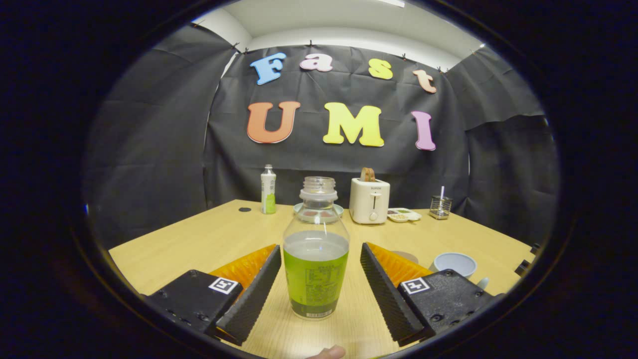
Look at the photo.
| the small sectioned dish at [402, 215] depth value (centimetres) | 57.9 |
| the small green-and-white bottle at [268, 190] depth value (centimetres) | 54.7 |
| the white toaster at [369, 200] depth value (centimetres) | 50.7 |
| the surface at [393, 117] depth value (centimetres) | 81.9 |
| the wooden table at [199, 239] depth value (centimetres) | 27.1 |
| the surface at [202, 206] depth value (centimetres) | 65.7 |
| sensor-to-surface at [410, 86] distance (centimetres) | 81.3 |
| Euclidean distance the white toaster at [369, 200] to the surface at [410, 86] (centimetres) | 103.0 |
